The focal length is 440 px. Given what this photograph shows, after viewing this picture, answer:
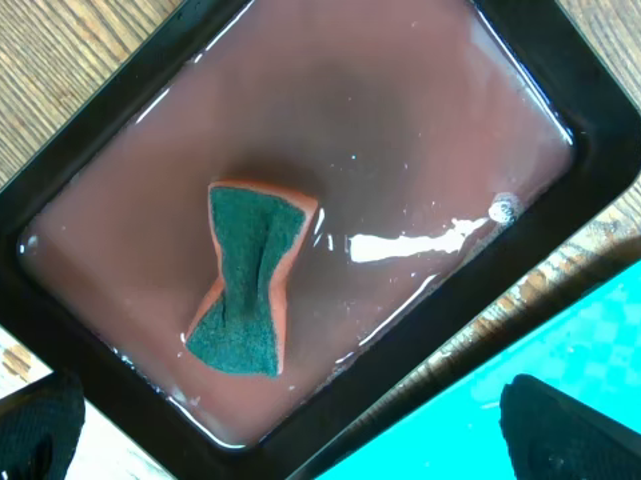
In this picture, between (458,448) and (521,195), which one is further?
(458,448)

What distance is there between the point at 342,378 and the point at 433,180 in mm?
117

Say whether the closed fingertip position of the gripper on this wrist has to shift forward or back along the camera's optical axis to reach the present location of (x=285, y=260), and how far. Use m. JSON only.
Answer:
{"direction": "forward", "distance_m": 0.111}

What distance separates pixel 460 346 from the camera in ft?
0.83

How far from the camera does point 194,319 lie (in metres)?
0.21

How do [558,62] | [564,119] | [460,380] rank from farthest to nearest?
1. [460,380]
2. [564,119]
3. [558,62]

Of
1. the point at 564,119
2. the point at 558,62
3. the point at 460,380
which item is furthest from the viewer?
the point at 460,380

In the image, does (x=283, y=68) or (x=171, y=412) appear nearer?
(x=283, y=68)

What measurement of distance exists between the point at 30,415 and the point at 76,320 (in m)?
0.17

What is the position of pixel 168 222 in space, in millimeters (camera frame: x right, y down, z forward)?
(-79, -9, 221)

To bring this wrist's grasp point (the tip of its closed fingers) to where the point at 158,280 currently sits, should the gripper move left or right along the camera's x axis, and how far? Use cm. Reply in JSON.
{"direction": "left", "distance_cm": 8.0}

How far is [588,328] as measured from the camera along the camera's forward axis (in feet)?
0.84

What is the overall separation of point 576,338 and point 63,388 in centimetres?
26.3

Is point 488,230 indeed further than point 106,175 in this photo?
Yes

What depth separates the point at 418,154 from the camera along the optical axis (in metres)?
0.23

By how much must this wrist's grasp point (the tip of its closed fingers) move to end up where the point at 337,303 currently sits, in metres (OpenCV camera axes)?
(0.015, 0.000, 0.142)

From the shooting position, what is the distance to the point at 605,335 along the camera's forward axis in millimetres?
256

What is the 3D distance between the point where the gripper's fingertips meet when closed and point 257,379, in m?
0.15

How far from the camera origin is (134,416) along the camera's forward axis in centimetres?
21.1

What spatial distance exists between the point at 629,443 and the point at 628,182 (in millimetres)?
168

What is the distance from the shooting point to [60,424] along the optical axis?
0.273 feet

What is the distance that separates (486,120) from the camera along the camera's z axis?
22.7cm

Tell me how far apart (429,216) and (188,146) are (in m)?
0.13

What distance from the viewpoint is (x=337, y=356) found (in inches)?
9.52

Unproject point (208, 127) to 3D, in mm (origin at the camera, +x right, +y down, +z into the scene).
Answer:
(-56, -57, 215)

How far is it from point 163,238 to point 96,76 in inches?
3.42

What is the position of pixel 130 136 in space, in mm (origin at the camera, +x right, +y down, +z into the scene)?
(-95, -52, 211)
